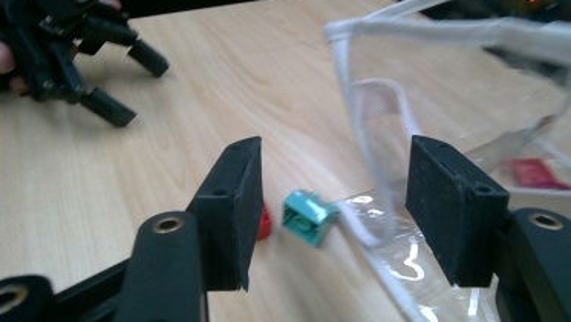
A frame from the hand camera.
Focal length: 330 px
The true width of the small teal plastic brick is 3.7 centimetres.
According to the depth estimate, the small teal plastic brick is 22.5 centimetres from the camera.
